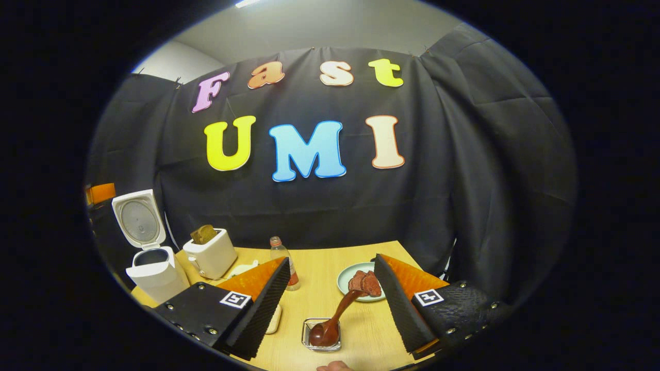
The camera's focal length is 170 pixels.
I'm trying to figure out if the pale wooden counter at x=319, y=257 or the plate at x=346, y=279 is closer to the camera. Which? The plate.
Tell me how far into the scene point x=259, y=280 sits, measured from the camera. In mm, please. Roughly 93 mm.
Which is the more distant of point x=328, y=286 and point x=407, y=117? Point x=407, y=117.
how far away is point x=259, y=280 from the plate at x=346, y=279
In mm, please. Roughly 463 mm.
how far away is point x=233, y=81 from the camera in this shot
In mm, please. Roughly 662 mm.
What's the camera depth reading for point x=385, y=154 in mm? Roughly 749 mm.
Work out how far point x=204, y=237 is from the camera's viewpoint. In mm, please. Roughly 450 mm.
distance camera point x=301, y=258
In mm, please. Roughly 623 mm.
